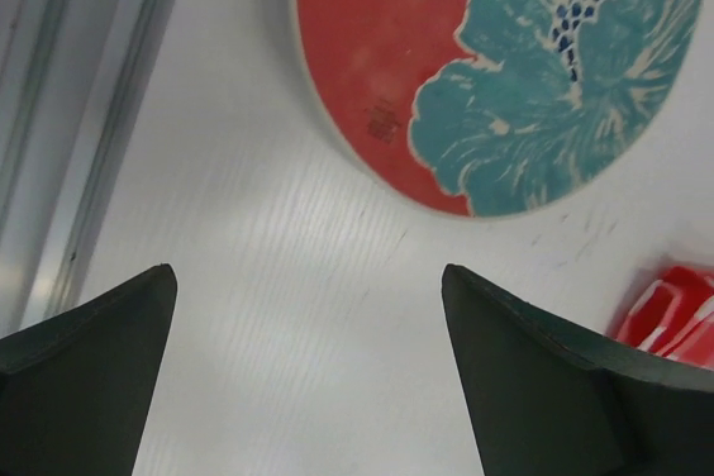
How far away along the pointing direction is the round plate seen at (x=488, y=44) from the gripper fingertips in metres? 0.135
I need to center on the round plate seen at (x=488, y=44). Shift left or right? right
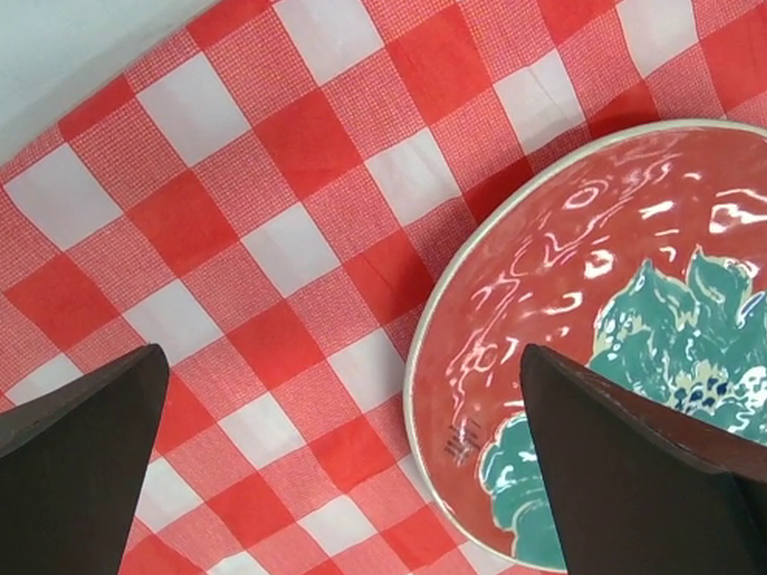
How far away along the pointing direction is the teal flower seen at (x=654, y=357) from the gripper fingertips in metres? 0.072
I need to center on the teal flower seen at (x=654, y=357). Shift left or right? right
